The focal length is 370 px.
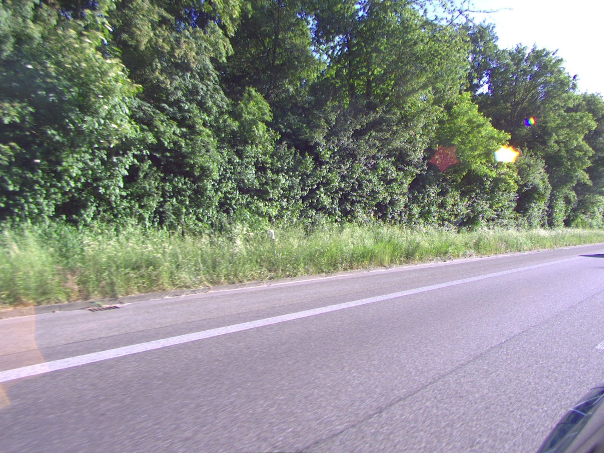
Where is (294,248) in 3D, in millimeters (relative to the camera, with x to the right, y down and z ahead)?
(-220, 603, 10841)

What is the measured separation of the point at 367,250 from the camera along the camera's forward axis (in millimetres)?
12580

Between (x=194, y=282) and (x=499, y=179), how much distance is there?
25.5 m

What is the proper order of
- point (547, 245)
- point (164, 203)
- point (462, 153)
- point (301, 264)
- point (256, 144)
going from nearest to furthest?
point (301, 264) → point (164, 203) → point (256, 144) → point (462, 153) → point (547, 245)

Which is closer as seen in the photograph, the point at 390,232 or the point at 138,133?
the point at 138,133

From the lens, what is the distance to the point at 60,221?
32.3 ft

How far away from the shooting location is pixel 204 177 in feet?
40.9

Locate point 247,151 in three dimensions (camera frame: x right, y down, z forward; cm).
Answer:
(-212, -280, 1433)

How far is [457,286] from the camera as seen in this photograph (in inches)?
361

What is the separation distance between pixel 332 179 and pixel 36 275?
40.6ft

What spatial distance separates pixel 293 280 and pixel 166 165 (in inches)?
230

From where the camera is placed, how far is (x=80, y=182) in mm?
9864

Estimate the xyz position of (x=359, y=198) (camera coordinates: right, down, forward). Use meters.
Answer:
(2.79, -1.30, 18.34)

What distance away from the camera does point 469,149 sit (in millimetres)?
25836

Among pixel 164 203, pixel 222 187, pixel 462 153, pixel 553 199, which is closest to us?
pixel 164 203

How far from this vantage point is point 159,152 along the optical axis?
11.4 meters

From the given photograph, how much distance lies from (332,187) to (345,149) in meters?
2.17

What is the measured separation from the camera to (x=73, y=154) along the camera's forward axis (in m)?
9.54

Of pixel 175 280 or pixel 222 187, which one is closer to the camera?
pixel 175 280

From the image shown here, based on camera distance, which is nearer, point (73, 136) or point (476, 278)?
point (73, 136)

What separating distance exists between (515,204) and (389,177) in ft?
56.7

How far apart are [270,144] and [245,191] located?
86.0 inches

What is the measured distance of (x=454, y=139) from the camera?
23.6 metres
